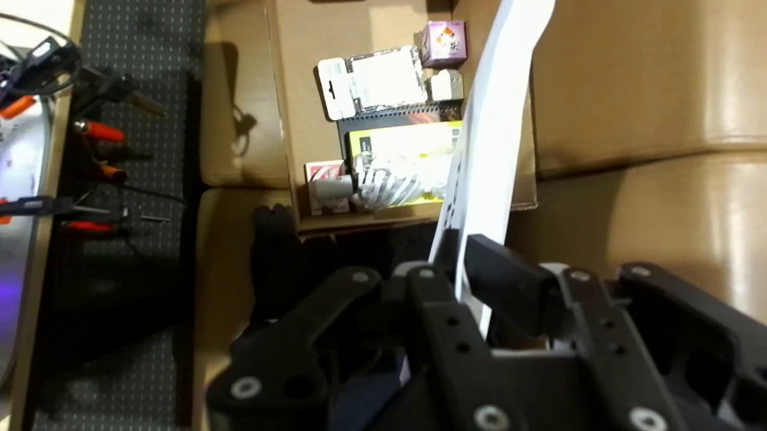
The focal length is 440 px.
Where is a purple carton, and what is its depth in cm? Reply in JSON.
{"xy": [443, 35], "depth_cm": 71.6}
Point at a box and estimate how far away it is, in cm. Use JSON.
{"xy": [320, 29], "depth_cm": 77.2}
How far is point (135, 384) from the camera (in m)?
1.222
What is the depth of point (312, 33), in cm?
77.1
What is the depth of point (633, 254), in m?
0.460
